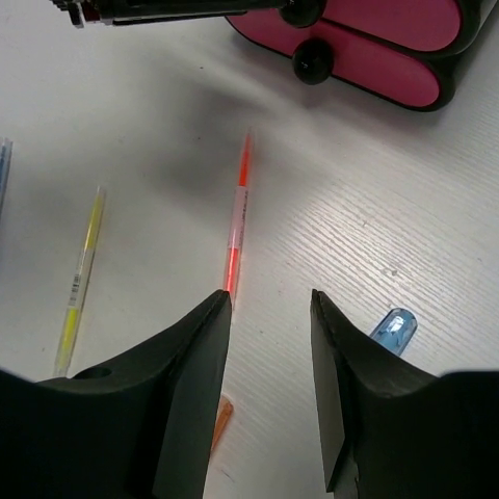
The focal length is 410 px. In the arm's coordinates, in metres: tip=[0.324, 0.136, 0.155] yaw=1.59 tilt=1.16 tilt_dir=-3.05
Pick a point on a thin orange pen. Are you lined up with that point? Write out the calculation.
Thin orange pen: pixel (235, 246)
Where the gripper would land, going straight down: (312, 331)
Gap right in the image ~ -0.056 m
Gap up in the image ~ 0.062 m
Image right, in the arm's axes = (cos(yaw), sin(yaw)) = (cos(1.59), sin(1.59)) = (-0.019, 1.000)
Image up, in the arm's axes = (-sin(yaw), cos(yaw)) = (-1.000, -0.019)
Move = gap right * image right + gap up * image up = -0.056 * (-0.019, 1.000) + 0.062 * (-1.000, -0.019) = (-0.061, -0.057) m
Goal = tip + move = (0.324, 0.136) + (-0.061, -0.057) = (0.263, 0.079) m
Distance to move = sqrt((-0.061)**2 + (-0.057)**2) = 0.083 m
Lined up (within 0.02 m)? 0.083 >= 0.02, so no
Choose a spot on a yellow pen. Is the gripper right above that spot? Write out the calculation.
Yellow pen: pixel (77, 295)
Where the gripper would land, going straight down: (312, 331)
Gap right in the image ~ -0.181 m
Gap up in the image ~ 0.028 m
Image right, in the arm's axes = (cos(yaw), sin(yaw)) = (cos(1.59), sin(1.59)) = (-0.019, 1.000)
Image up, in the arm's axes = (-sin(yaw), cos(yaw)) = (-1.000, -0.019)
Move = gap right * image right + gap up * image up = -0.181 * (-0.019, 1.000) + 0.028 * (-1.000, -0.019) = (-0.025, -0.182) m
Goal = tip + move = (0.324, 0.136) + (-0.025, -0.182) = (0.299, -0.046) m
Distance to move = sqrt((-0.025)**2 + (-0.182)**2) = 0.184 m
Lined up (within 0.02 m)? 0.184 >= 0.02, so no
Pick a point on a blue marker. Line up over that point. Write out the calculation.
Blue marker: pixel (396, 327)
Where the gripper would land, going straight down: (312, 331)
Gap right in the image ~ 0.056 m
Gap up in the image ~ 0.001 m
Image right, in the arm's axes = (cos(yaw), sin(yaw)) = (cos(1.59), sin(1.59)) = (-0.019, 1.000)
Image up, in the arm's axes = (-sin(yaw), cos(yaw)) = (-1.000, -0.019)
Move = gap right * image right + gap up * image up = 0.056 * (-0.019, 1.000) + 0.001 * (-1.000, -0.019) = (-0.002, 0.056) m
Goal = tip + move = (0.324, 0.136) + (-0.002, 0.056) = (0.322, 0.192) m
Distance to move = sqrt((-0.002)**2 + 0.056**2) = 0.056 m
Lined up before the move (within 0.02 m)? 0.056 >= 0.02, so no
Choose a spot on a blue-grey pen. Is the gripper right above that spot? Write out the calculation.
Blue-grey pen: pixel (1, 168)
Where the gripper would land, going straight down: (312, 331)
Gap right in the image ~ -0.277 m
Gap up in the image ~ 0.145 m
Image right, in the arm's axes = (cos(yaw), sin(yaw)) = (cos(1.59), sin(1.59)) = (-0.019, 1.000)
Image up, in the arm's axes = (-sin(yaw), cos(yaw)) = (-1.000, -0.019)
Move = gap right * image right + gap up * image up = -0.277 * (-0.019, 1.000) + 0.145 * (-1.000, -0.019) = (-0.140, -0.280) m
Goal = tip + move = (0.324, 0.136) + (-0.140, -0.280) = (0.184, -0.144) m
Distance to move = sqrt((-0.140)**2 + (-0.280)**2) = 0.313 m
Lined up (within 0.02 m)? 0.313 >= 0.02, so no
